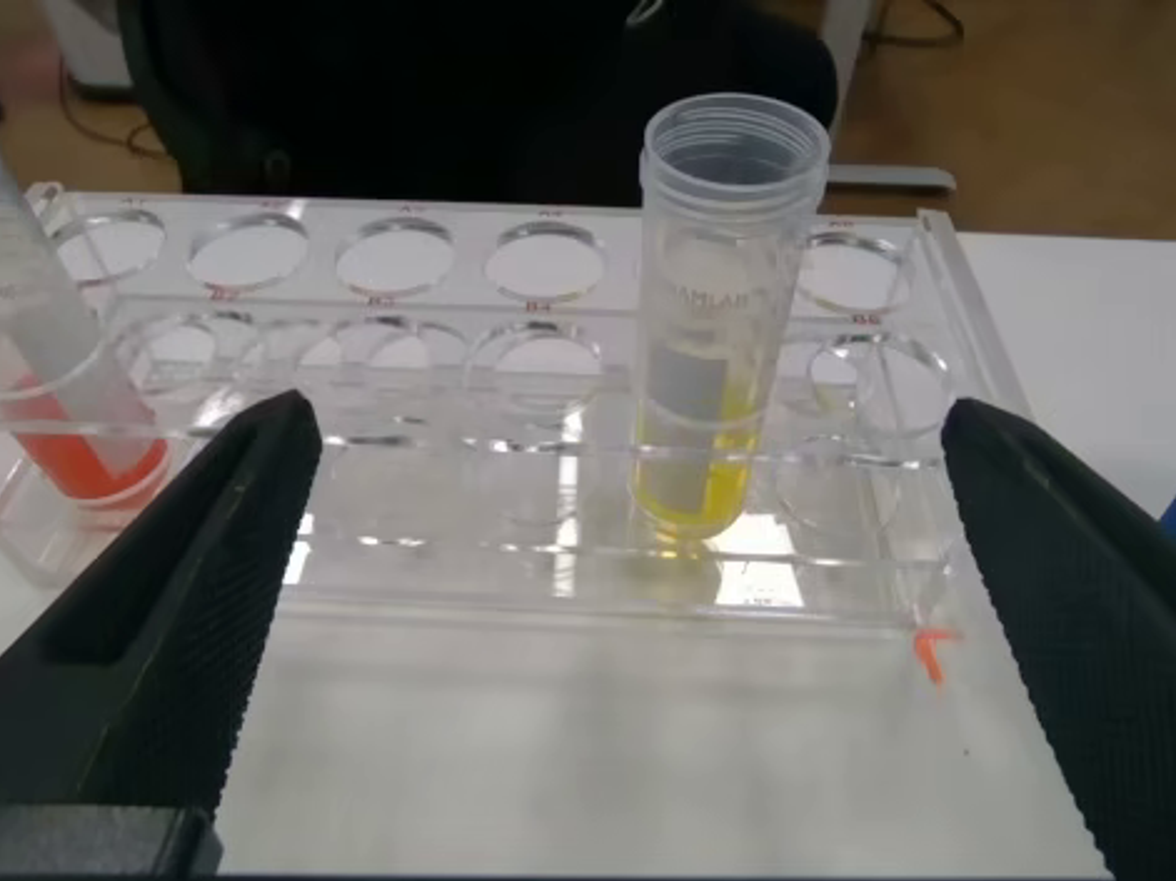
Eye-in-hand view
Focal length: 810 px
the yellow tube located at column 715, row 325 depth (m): 0.156
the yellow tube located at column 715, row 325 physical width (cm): 2.9
